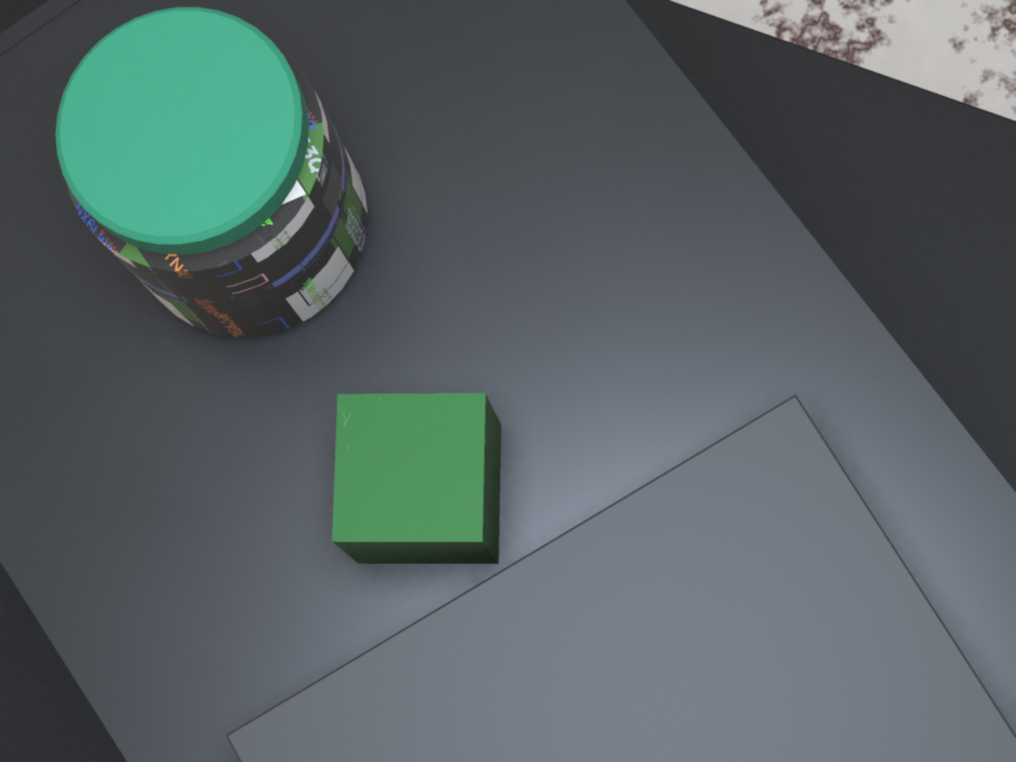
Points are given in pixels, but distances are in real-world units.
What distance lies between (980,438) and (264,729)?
474 millimetres

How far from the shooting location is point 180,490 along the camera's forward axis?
2.441 ft

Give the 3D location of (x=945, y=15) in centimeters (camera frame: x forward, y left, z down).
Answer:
(188.0, -39.7, -33.2)

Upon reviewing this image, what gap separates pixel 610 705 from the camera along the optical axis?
67.0cm

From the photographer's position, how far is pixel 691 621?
0.673m

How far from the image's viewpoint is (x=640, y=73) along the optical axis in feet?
2.503

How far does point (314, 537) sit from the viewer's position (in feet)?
2.412

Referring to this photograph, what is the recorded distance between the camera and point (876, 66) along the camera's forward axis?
187.6 centimetres

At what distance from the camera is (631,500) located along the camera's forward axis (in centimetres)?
68.4

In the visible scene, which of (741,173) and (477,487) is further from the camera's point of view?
(741,173)

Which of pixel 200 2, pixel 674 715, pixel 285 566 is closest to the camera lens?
pixel 674 715

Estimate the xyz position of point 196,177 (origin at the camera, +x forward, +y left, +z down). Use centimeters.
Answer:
(65.2, 9.8, -6.4)

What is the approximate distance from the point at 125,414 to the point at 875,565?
27.5 centimetres

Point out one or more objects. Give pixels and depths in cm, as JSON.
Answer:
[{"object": "cube", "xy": [417, 478], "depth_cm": 68.5}]

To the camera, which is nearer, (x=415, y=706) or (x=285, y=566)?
(x=415, y=706)

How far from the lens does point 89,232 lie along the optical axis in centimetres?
77.1

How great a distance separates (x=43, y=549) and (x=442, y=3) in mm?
249

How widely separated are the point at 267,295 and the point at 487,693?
155 millimetres
